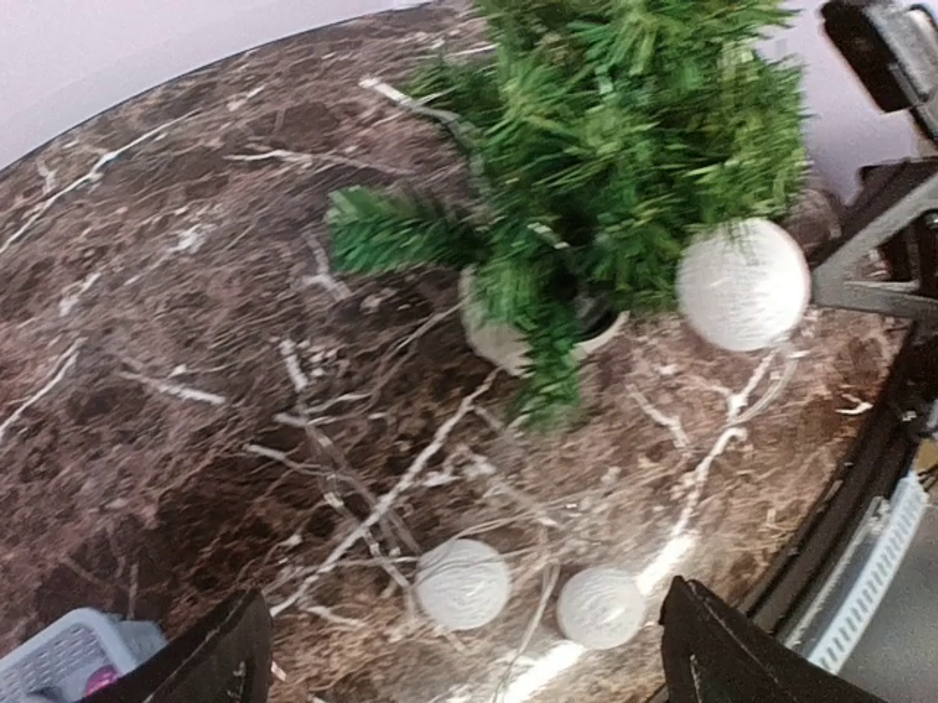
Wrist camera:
As the camera sees it, are both 'the gripper isn't left of the white ball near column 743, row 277' and 'the white ball isn't right of the gripper' true?
no
If the gripper must move toward the white ball, should it shift right or left in this view?
right
